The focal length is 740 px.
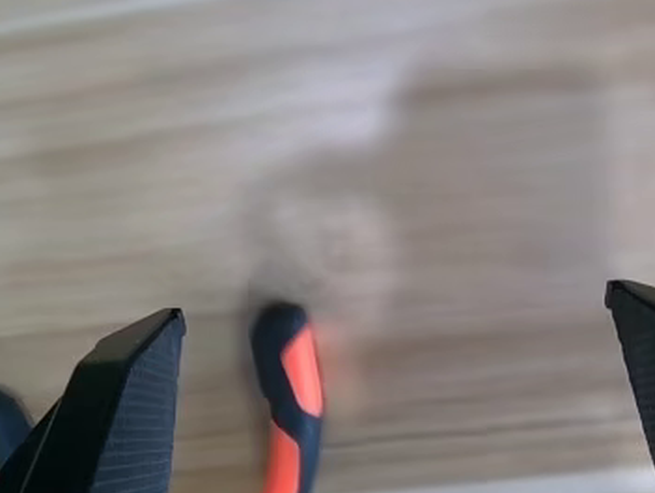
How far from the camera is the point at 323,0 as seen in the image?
19.4 cm

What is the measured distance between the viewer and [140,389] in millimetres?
104

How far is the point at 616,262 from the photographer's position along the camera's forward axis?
20.1 centimetres

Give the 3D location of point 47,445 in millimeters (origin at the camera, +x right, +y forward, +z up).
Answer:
(-33, 88, -24)

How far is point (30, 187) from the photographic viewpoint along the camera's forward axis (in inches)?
8.30

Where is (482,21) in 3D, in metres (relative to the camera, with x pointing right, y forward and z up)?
(0.040, 0.191, 0.058)

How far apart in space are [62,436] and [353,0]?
141mm

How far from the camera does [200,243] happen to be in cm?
21.0

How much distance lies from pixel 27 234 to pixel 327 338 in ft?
0.299

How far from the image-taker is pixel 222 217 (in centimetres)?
20.8

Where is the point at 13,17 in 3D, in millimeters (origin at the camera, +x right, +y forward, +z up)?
(-84, 202, 61)

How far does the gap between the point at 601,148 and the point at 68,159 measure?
0.481 feet

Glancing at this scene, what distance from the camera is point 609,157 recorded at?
19.6 cm

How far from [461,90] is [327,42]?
38 mm

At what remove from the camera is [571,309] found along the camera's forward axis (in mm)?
205

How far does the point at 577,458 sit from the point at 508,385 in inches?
1.24

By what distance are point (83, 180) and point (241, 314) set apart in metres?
0.058

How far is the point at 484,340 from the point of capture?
0.209 meters
